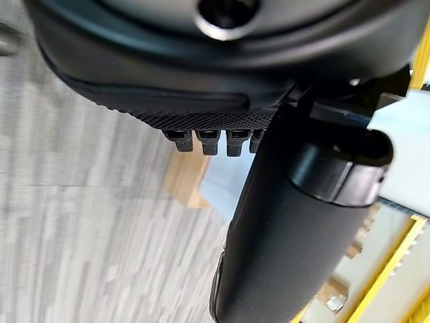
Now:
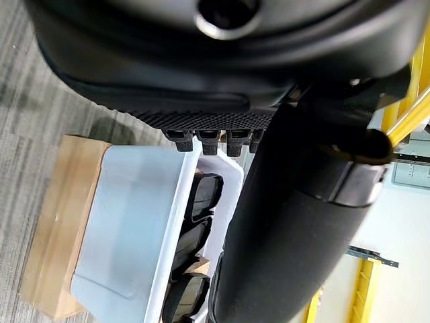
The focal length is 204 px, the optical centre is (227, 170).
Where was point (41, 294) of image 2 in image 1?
[184, 181]
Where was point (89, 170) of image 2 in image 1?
hidden
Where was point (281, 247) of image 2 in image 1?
on the gripper
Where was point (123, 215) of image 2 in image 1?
hidden
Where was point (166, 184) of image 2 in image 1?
hidden
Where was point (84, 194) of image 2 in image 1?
hidden
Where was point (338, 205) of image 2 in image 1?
on the gripper
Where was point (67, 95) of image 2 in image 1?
hidden
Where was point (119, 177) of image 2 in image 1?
hidden
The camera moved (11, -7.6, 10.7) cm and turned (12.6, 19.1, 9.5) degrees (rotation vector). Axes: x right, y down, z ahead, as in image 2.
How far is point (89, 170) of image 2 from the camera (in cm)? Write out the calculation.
In image 1: hidden, so can't triangulate
Depth ≈ 52.5 cm
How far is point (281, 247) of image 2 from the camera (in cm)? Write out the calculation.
In image 1: it moves with the camera, so can't triangulate
Depth ≈ 6.3 cm
